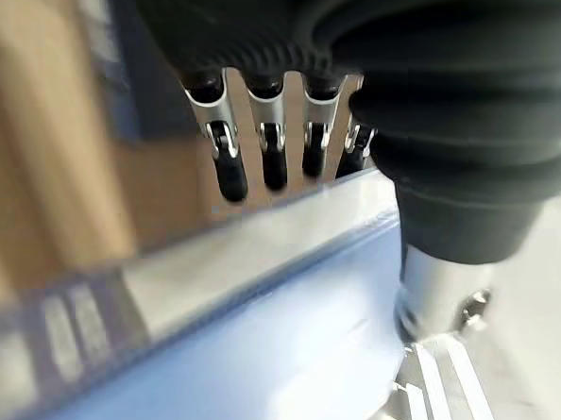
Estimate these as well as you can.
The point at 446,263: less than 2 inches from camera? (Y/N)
N
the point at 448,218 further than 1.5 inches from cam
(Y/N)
Y
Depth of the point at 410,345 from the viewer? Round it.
5 inches
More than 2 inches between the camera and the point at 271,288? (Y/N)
Y
